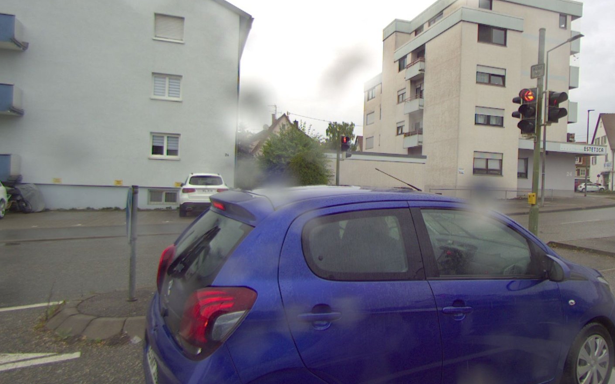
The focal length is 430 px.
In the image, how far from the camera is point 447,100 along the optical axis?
2926 cm

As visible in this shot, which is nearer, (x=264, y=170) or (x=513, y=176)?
(x=264, y=170)

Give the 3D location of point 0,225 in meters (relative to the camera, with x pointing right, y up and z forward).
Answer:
(-8.04, -0.84, 12.28)

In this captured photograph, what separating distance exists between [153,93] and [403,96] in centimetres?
2163

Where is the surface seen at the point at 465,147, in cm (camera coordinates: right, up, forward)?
(1091, 295, 2847)

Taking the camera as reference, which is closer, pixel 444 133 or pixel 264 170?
pixel 264 170

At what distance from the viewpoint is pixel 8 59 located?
19005 millimetres

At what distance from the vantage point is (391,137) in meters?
38.3

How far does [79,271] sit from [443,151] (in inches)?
896

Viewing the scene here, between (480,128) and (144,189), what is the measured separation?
21.5m

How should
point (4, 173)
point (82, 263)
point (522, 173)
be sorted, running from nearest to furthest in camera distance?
point (4, 173) < point (82, 263) < point (522, 173)

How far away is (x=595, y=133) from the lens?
2726 inches

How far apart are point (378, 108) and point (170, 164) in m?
30.7

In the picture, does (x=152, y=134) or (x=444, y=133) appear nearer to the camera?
(x=152, y=134)

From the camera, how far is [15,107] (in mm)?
18663

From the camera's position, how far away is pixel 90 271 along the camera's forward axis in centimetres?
1997

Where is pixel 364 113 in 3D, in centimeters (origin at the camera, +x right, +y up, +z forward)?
(697, 900, 5076)

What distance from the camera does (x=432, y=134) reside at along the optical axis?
103 feet

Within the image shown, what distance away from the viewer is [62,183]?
64.7ft

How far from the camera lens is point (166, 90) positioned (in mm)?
20693

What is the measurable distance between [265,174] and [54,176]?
8.99 metres

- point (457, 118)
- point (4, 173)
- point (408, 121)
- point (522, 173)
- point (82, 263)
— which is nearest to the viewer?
point (4, 173)

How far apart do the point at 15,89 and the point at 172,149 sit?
6.77m
